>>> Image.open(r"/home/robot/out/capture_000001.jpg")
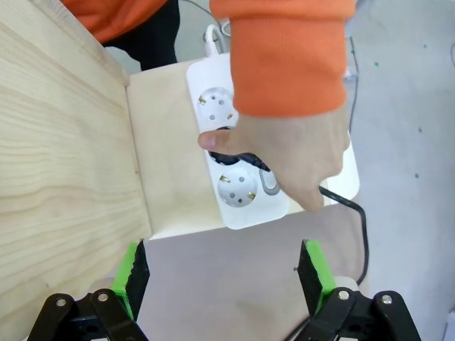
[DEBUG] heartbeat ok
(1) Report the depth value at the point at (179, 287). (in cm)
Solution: 36.5 centimetres
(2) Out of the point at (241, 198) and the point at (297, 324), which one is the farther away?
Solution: the point at (297, 324)
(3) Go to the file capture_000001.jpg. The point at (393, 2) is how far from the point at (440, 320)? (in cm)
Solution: 198.2 centimetres
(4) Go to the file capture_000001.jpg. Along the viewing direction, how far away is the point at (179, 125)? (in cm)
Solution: 32.4 centimetres
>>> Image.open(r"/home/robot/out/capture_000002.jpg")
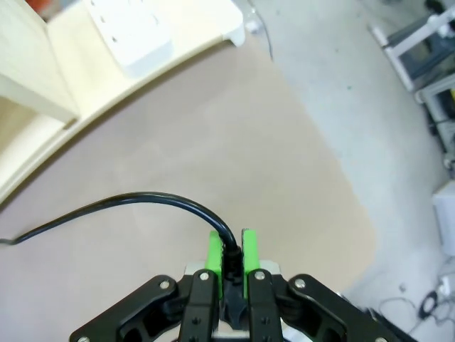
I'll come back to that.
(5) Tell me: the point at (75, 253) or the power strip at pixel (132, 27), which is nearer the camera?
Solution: the power strip at pixel (132, 27)
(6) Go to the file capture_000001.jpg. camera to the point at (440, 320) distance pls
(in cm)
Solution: 125.0 centimetres
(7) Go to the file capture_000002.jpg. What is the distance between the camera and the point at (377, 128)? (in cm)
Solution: 135.1 centimetres
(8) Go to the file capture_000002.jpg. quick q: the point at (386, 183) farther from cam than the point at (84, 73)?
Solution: yes
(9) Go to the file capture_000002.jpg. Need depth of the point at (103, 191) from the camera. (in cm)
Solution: 33.0 centimetres
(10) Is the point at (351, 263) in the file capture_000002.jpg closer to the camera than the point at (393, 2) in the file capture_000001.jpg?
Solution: yes
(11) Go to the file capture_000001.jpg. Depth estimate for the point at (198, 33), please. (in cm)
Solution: 135.8 centimetres
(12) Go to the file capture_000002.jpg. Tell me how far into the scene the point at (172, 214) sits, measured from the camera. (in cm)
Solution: 33.8 centimetres
